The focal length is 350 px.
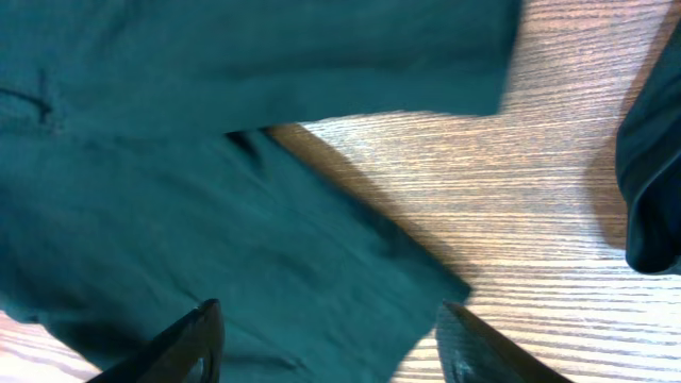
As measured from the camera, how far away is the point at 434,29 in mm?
181

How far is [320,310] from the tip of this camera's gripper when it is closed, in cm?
16.0

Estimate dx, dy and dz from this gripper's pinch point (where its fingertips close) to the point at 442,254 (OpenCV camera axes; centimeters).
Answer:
(6.5, 0.5, 11.8)

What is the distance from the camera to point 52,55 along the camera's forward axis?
0.278m

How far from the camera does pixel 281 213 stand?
240 mm

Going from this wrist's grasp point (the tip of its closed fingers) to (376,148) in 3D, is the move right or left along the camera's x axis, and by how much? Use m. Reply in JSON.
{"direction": "right", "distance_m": 0.024}

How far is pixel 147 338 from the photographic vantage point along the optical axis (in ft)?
1.054

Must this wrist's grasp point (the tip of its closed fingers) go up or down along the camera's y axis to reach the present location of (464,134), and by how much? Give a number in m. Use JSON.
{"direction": "up", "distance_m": 0.066}

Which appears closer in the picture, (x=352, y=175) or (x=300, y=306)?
(x=352, y=175)

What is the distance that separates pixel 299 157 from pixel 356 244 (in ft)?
0.223

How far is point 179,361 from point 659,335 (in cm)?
23.7

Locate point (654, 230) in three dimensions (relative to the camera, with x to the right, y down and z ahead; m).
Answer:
(0.152, 0.019, 0.164)

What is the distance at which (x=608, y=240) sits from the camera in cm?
18.0

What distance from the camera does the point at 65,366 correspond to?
0.399 meters

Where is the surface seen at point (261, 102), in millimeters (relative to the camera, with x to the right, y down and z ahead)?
(-49, -57, 224)

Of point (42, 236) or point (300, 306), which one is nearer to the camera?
point (300, 306)

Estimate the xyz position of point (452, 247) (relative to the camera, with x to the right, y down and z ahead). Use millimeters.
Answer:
(70, 35, 209)

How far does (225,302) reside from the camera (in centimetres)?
27.5

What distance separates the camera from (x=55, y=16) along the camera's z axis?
0.268m

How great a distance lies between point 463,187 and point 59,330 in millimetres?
413

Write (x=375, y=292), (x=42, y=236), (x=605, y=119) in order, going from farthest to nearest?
(x=42, y=236), (x=375, y=292), (x=605, y=119)

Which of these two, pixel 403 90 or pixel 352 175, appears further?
pixel 352 175

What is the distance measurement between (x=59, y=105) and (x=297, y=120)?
0.220 meters

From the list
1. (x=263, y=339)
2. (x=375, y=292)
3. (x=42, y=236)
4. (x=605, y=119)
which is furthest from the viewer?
(x=42, y=236)

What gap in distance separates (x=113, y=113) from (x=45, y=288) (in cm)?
22.0

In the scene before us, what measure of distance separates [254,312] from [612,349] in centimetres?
23.0

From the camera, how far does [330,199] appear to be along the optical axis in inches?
8.78
